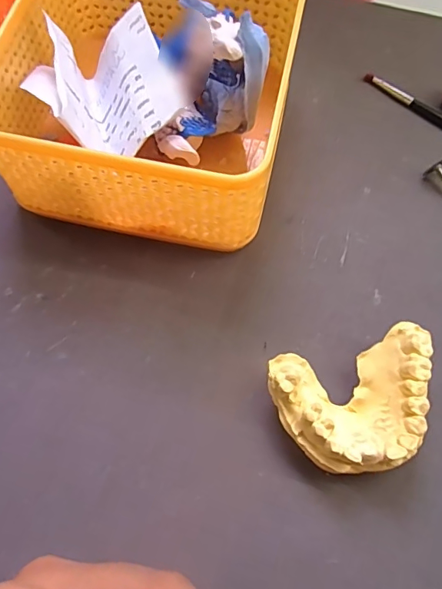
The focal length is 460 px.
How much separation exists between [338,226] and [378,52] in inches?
5.39

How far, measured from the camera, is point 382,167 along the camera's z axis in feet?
0.851

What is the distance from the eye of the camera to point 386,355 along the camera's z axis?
201mm

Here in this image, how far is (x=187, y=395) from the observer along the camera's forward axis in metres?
0.211

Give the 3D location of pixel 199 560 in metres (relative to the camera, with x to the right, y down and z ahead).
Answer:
(-0.009, 0.107, 0.184)

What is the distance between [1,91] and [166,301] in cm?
12.2

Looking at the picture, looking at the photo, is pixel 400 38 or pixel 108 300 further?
pixel 400 38

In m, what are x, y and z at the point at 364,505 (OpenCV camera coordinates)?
(0.060, 0.088, 0.191)

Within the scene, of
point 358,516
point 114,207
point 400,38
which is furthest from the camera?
point 400,38

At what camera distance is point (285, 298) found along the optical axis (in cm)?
22.8

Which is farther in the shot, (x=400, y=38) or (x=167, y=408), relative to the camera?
(x=400, y=38)

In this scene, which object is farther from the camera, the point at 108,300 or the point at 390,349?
the point at 108,300

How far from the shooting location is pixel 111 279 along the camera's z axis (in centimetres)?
22.9

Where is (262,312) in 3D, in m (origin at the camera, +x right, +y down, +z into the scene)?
(0.020, 0.009, 0.226)

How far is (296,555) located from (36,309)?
0.161 metres

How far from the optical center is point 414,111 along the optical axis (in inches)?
10.68

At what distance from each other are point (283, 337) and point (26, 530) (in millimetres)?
136

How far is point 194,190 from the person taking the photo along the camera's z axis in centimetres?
19.1

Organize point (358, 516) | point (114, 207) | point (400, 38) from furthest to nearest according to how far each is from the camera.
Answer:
point (400, 38)
point (114, 207)
point (358, 516)

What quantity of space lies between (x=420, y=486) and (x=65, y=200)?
20.4 cm

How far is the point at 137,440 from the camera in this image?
203 mm

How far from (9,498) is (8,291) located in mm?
95

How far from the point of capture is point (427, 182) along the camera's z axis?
255mm
